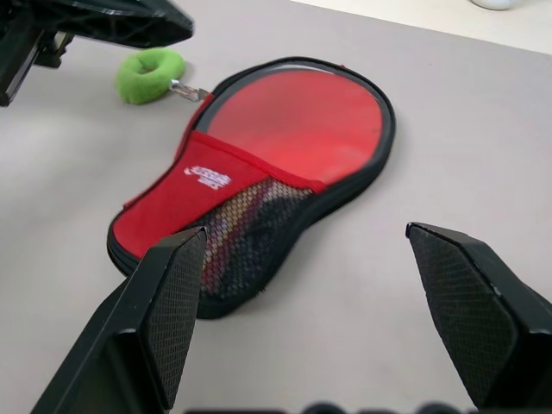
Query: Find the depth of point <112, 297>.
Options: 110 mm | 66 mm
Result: 66 mm
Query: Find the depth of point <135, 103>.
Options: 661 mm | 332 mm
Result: 332 mm
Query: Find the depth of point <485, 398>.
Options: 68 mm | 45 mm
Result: 68 mm
